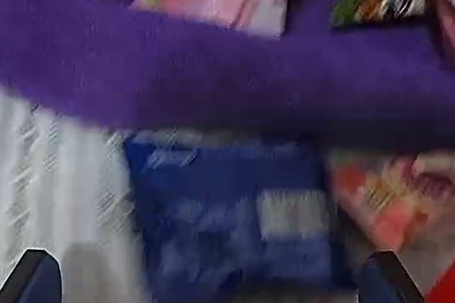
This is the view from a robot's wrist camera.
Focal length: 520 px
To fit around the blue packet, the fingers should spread 57 mm.
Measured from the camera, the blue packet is 133 mm away.
